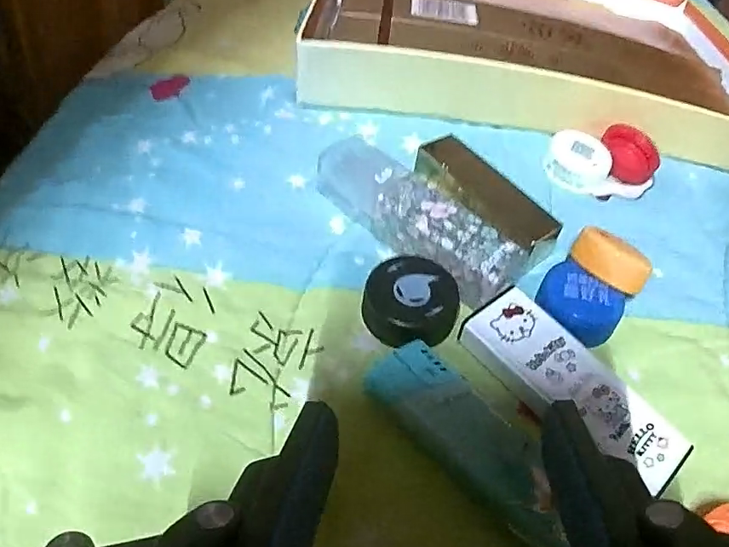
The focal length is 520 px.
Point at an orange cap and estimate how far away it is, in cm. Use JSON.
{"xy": [597, 249], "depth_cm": 17.3}
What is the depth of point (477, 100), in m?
0.228
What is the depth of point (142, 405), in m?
0.126
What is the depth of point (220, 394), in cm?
13.5
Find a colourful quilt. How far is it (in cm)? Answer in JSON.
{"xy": [129, 326], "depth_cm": 14.0}
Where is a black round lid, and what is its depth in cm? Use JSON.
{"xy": [412, 299], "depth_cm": 15.6}
